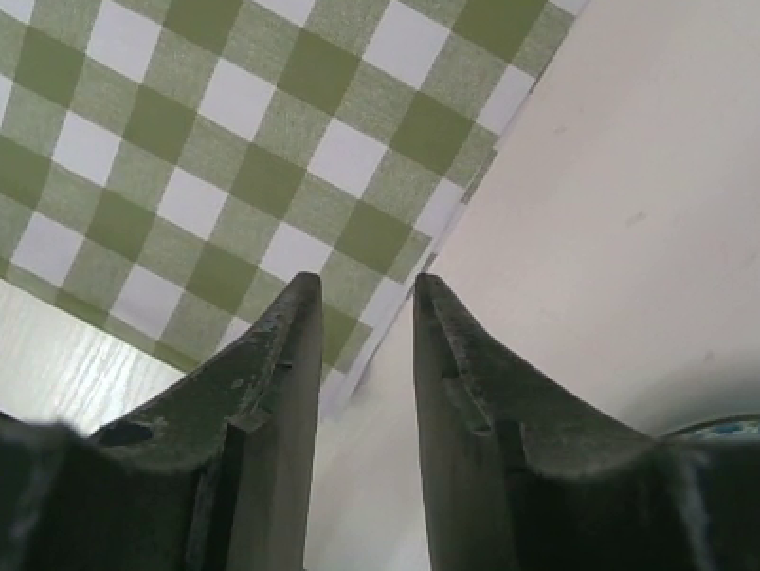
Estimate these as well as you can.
Fingertips to the cloth near (167, 31), what's the distance? 17.0 cm.
